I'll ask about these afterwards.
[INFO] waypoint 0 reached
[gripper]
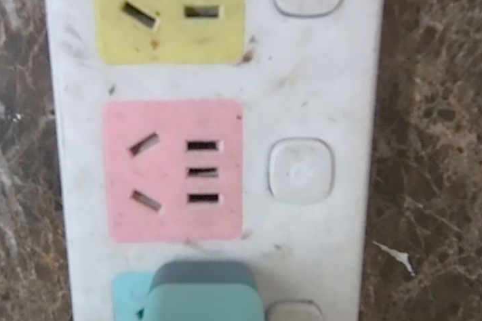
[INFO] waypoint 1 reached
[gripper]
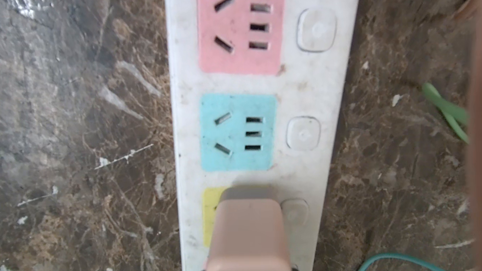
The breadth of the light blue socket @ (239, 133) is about 1.3 inches.
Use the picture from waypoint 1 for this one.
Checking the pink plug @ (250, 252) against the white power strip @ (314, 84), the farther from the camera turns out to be the white power strip.
